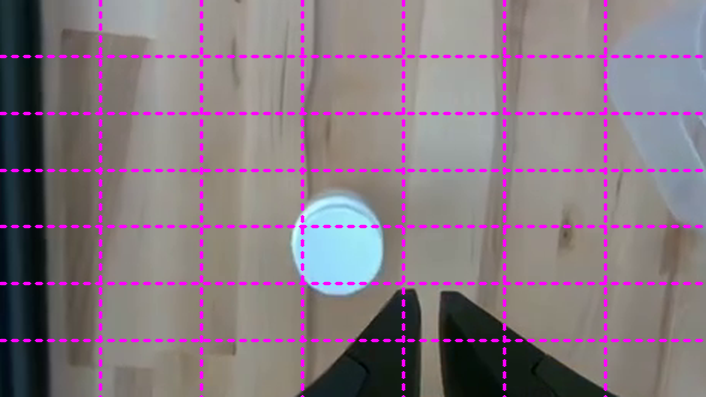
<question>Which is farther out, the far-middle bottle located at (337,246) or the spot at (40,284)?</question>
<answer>the spot at (40,284)</answer>
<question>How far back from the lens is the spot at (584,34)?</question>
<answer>~266 millimeters</answer>
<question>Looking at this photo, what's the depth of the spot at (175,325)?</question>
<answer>~278 millimeters</answer>
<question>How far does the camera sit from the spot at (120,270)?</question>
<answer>~274 millimeters</answer>
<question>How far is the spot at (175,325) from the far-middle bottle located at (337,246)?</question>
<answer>~129 millimeters</answer>
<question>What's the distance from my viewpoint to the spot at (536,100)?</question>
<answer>~269 millimeters</answer>
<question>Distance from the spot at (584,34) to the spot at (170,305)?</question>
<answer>~271 millimeters</answer>
